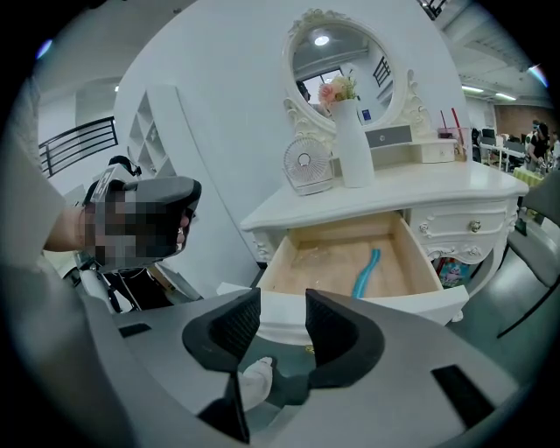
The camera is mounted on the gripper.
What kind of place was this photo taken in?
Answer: It is an indoor room with a white dressing table against a wall and a work area in the background.
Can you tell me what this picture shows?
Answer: A gripper is in front of an ornate white vanity with an open drawer holding a curved blue item, while a fan and a vase of flowers stand on top below a mirror.
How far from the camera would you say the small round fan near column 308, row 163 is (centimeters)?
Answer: 38.5 centimeters
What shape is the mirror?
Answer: Oval, with an ornate frame
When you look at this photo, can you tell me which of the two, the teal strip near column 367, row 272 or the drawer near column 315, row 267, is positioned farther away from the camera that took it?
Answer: the drawer
